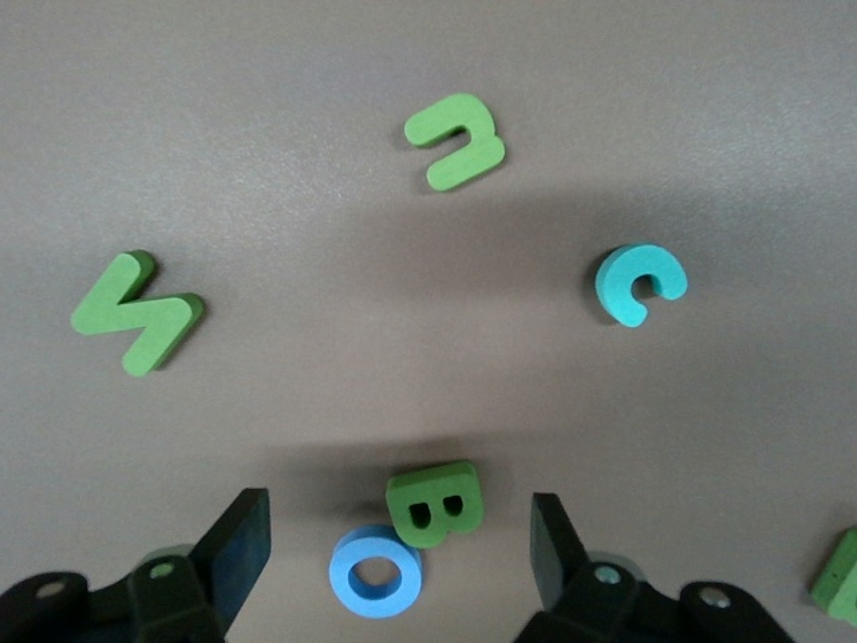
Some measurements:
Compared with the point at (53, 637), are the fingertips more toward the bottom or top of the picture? top
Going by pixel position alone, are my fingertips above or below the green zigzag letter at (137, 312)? below
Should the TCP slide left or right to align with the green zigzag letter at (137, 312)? left
